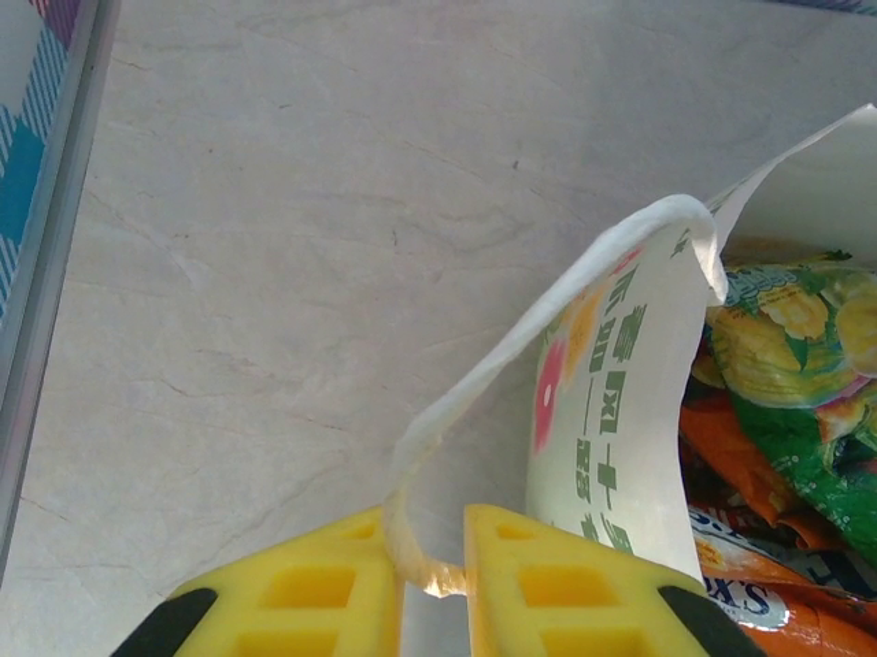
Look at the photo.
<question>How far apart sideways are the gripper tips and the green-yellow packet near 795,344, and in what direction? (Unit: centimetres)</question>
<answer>Right by 12.2cm.</answer>
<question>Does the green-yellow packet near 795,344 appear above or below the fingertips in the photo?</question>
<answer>Above.</answer>
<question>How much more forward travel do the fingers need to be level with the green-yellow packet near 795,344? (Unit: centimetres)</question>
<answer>9.1cm.</answer>
